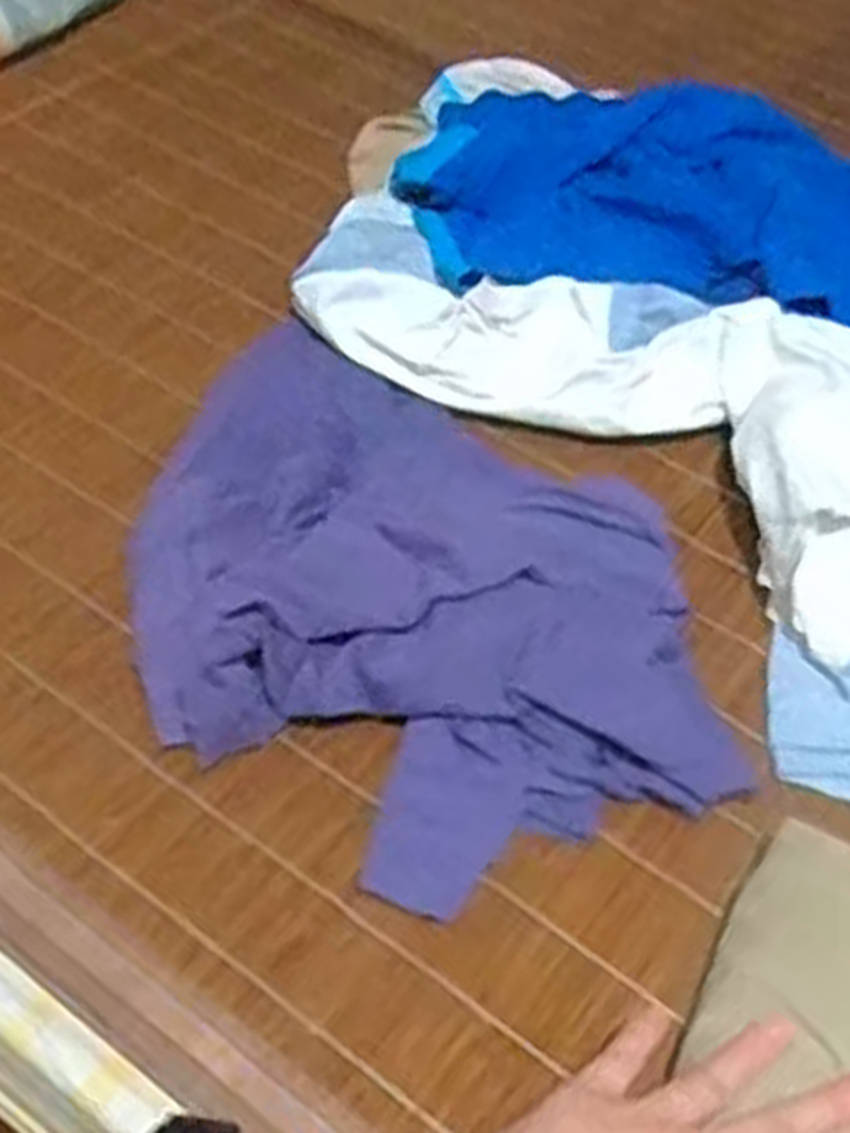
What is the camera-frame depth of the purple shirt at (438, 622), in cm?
71.7
